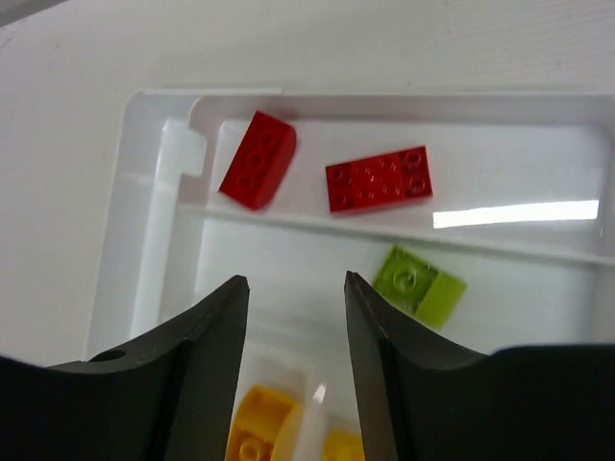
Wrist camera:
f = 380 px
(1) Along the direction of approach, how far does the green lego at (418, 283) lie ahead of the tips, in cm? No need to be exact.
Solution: Roughly 4 cm
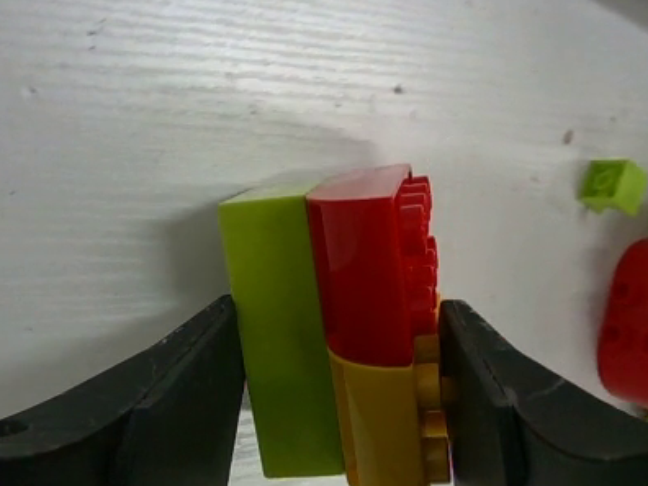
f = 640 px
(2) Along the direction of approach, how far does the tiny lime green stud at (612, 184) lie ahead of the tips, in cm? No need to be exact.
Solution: Roughly 7 cm
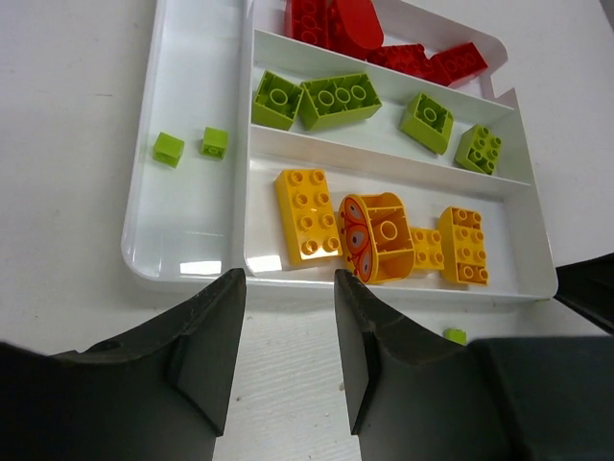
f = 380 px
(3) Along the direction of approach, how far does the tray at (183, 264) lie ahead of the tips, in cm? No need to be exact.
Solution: Roughly 5 cm
